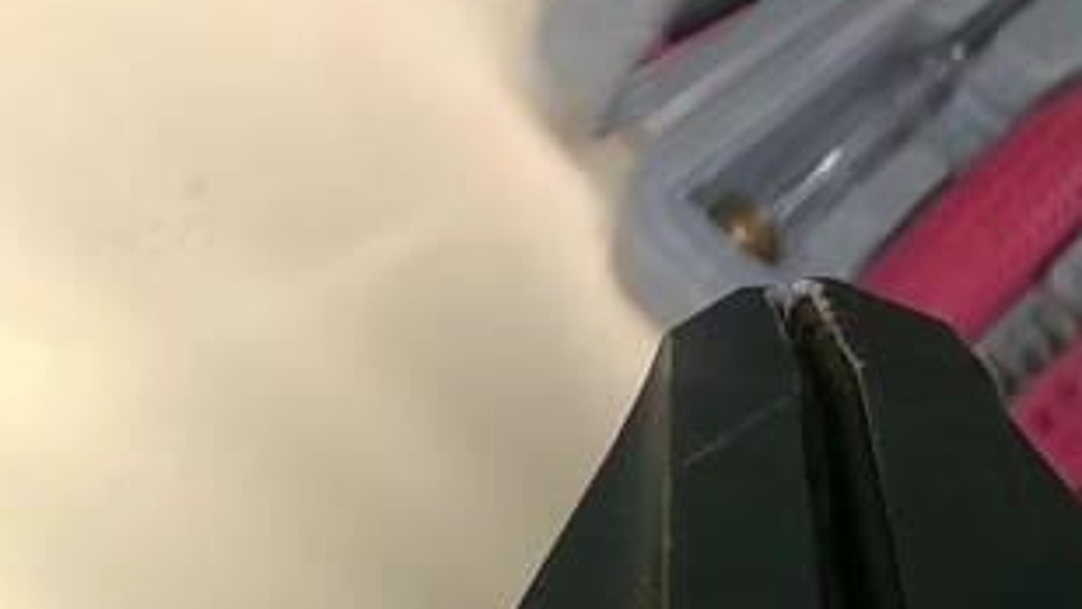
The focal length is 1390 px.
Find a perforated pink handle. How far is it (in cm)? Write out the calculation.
Pixel: (1038, 183)
Endpoints: (973, 167), (1060, 249)
Size in the image = √((1060 − 973)² + (249 − 167)²) = 120 px
Actual size ≈ 2.1 cm
Distance from the camera = focal length × actual size ÷ size in the image = 1390 × 2.1 ÷ 120 = 24.3 cm
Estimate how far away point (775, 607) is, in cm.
6.3
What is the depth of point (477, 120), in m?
0.239
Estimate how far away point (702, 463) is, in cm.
7.1
